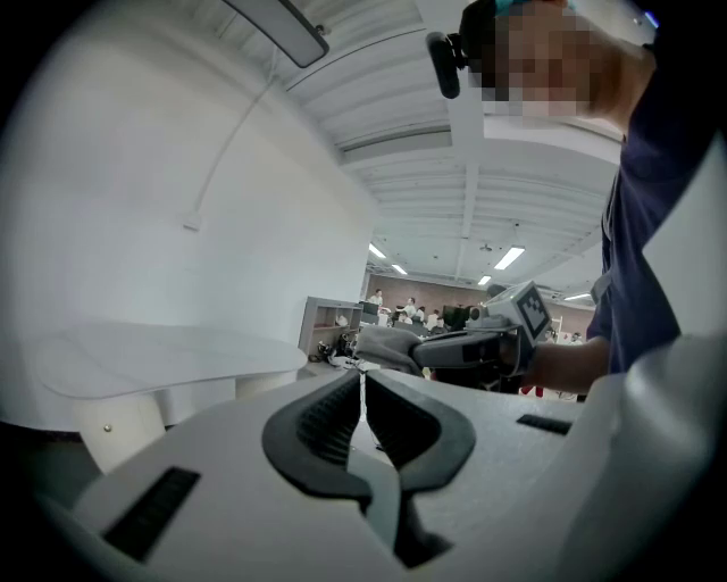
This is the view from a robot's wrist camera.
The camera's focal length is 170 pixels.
Compute the depth of the cloth @ (386,346) in camera coordinates. [feet]
0.6 ft.
Compute the depth of the spot at pixel (243,318) in camera coordinates. [feet]
3.3 ft.
Compute the depth of the spot at pixel (228,252) in camera coordinates. [feet]
2.8 ft.
Compute the depth of the spot at pixel (324,254) in camera coordinates. [feet]
5.2 ft.
Compute the depth of the spot at pixel (403,235) in camera coordinates. [feet]
11.1 ft.
